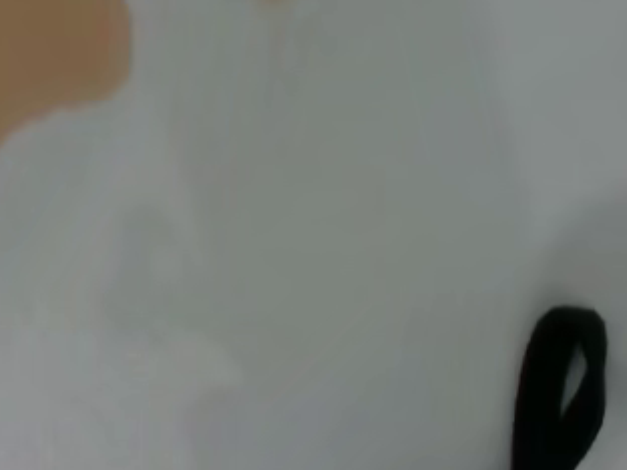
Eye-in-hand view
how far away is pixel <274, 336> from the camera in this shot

Estimated at 22.1 cm.

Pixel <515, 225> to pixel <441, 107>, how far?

That's roughly 2.6 cm.

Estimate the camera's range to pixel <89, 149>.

Maybe 22.3 cm.

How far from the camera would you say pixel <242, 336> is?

About 22.0 cm.

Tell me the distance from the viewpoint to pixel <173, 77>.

Its depth is about 22.6 cm.

